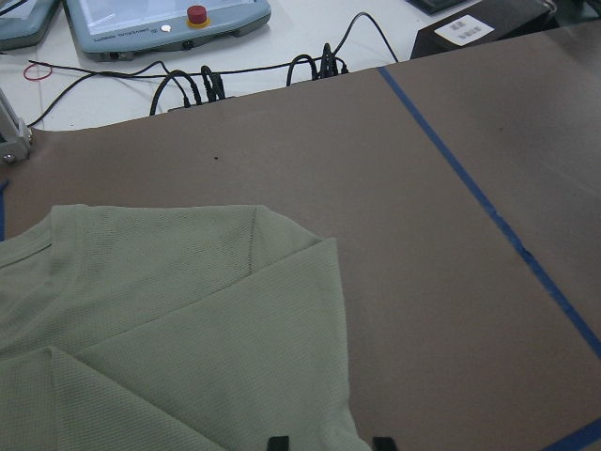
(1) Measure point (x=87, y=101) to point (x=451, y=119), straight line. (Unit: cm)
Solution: 48.2
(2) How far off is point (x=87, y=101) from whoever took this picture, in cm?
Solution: 60.6
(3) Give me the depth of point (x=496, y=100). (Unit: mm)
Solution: 486
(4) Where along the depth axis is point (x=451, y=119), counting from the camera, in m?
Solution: 0.462
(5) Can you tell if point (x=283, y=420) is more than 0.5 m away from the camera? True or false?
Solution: false
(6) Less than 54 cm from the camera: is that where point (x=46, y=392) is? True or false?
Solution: true
